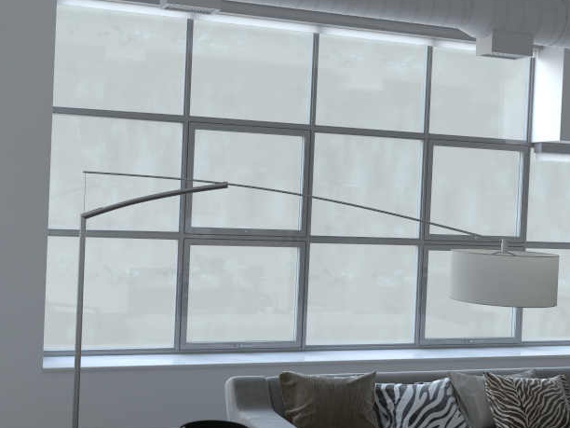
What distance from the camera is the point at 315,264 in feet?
75.4

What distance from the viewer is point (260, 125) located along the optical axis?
5.62 metres

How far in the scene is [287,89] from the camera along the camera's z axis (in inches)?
916

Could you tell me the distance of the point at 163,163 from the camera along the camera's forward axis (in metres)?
19.8

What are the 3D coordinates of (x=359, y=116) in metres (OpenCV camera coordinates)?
(2.17, -2.85, 24.21)

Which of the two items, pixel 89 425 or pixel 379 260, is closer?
pixel 89 425

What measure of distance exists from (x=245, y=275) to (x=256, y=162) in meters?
3.12

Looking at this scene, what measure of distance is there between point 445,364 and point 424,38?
2.32 meters

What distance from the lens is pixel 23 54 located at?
4715 millimetres

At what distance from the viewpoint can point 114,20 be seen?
1971 cm

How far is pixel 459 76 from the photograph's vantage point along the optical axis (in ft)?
86.9

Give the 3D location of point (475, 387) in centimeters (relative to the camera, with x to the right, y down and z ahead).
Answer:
(108, 98, 476)

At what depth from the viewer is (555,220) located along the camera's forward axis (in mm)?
27619

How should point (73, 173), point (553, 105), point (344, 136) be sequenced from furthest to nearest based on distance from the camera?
point (344, 136) > point (73, 173) > point (553, 105)

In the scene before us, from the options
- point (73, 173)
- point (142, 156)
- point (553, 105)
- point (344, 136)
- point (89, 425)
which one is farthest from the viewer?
point (344, 136)

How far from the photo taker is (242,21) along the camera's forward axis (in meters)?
5.52

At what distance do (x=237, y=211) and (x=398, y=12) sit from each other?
55.9ft

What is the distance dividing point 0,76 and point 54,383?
1.82 metres

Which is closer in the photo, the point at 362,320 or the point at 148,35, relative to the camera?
the point at 148,35

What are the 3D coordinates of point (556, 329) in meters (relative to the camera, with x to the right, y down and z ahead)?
(8.82, 3.76, 27.47)

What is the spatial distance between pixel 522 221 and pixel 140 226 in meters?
14.1

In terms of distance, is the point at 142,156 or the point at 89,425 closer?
the point at 89,425

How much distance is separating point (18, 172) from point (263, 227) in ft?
57.5
